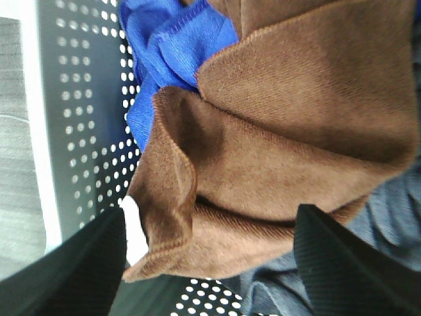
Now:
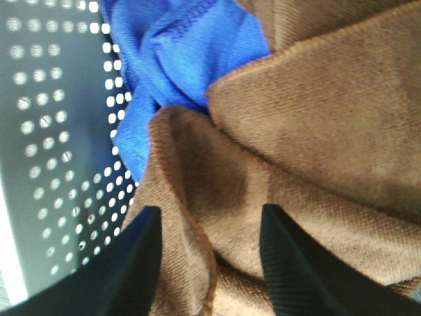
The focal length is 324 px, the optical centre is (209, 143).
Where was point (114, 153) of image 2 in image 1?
[126, 132]
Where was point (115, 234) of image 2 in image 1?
[126, 198]
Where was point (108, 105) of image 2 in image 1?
[123, 93]
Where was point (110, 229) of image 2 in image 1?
[122, 192]
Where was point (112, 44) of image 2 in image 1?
[126, 46]
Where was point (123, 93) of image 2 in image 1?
[134, 86]
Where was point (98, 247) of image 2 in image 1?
[112, 204]
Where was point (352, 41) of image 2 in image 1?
[290, 28]
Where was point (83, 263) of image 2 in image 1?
[101, 212]
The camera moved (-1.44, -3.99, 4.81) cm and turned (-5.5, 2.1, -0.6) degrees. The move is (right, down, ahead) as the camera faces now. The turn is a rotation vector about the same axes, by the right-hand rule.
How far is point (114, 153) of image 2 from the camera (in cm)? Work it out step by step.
Same point in image 1: (126, 132)
Lens distortion: small
Corrected for the turn = (126, 132) rotated by (5.5, -2.1, 0.6) degrees = (113, 99)
Shift in y = 99 - 153 = -54 px
Pixels from centre = 99 - 143 = -44 px
Depth = (focal length · move down - pixels from centre · move ahead) / shift = (324 · (-3.99) - (-44) · 4.81) / (-54) = (-1292.76 - (-211.64)) / (-54) = -1081.12 / (-54) = 20.0 cm
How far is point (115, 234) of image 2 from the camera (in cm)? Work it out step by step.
Same point in image 1: (126, 198)
Lens distortion: small
Corrected for the turn = (126, 198) rotated by (5.5, -2.1, 0.6) degrees = (114, 166)
Shift in y = 166 - 234 = -68 px
Pixels from centre = 166 - 143 = 23 px
Depth = (focal length · move down - pixels from centre · move ahead) / shift = (324 · (-3.99) - 23 · 4.81) / (-68) = (-1292.76 - 110.63) / (-68) = -1403.39 / (-68) = 20.6 cm
